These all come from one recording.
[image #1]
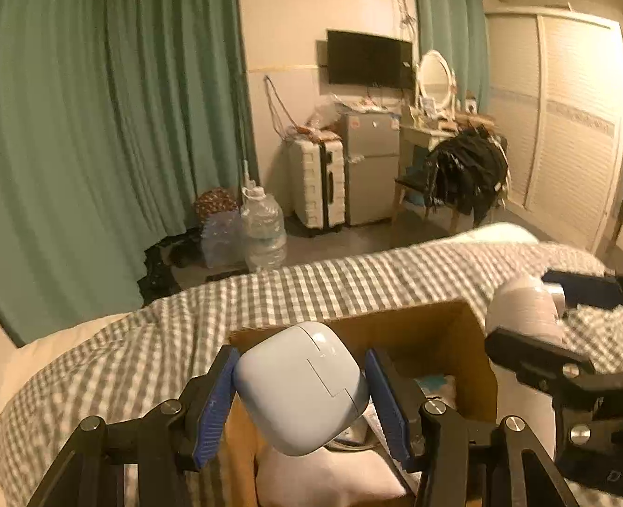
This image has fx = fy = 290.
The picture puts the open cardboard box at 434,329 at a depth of 25cm.
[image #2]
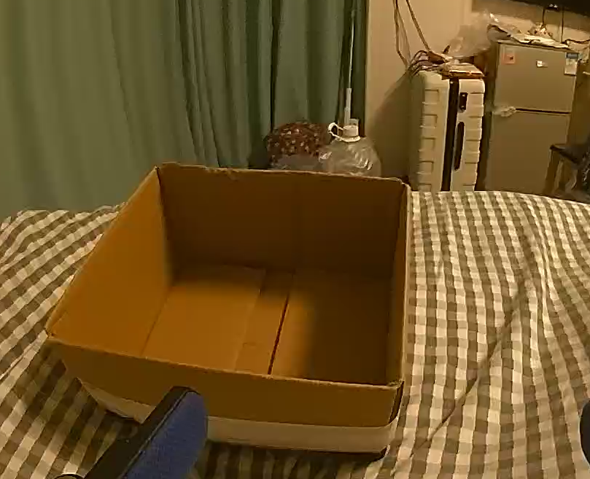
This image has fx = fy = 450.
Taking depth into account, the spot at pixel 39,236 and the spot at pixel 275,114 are 199cm apart.
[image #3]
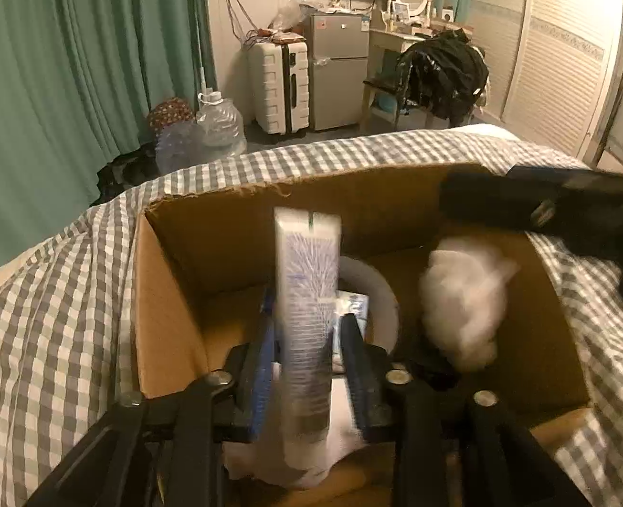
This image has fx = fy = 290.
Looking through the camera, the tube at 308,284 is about 11cm away.
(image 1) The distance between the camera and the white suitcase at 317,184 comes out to 171cm.
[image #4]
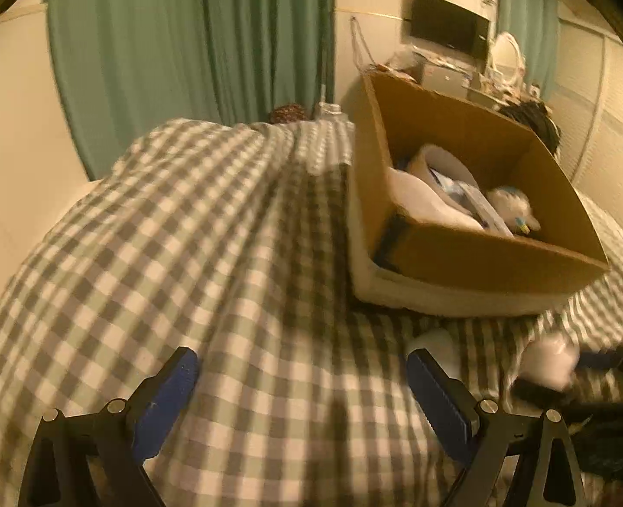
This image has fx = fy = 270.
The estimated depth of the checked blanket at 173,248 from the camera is 14cm.
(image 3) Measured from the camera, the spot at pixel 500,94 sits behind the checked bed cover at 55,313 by 175cm.
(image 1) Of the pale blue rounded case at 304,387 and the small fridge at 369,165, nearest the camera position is the pale blue rounded case.
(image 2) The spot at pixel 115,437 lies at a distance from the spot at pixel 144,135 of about 158cm.
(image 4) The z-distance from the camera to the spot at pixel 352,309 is 19cm.
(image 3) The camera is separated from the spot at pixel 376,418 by 7cm.
